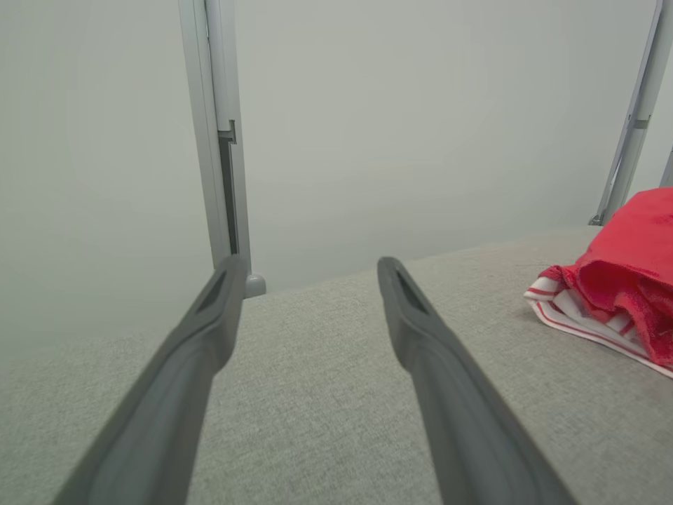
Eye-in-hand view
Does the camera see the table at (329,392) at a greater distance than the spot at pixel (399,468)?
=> yes
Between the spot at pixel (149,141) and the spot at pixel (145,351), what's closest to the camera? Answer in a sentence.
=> Of the two, the spot at pixel (149,141) and the spot at pixel (145,351), the one nearest the camera is the spot at pixel (145,351).
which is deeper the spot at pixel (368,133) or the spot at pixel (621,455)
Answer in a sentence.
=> In this photo, of the spot at pixel (368,133) and the spot at pixel (621,455), the more distant one is the spot at pixel (368,133).
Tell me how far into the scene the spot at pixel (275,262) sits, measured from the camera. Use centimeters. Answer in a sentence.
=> The spot at pixel (275,262) appears at a camera distance of 61.6 cm.
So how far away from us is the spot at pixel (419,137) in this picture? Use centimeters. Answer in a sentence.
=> The spot at pixel (419,137) sits 63.7 cm from the camera.
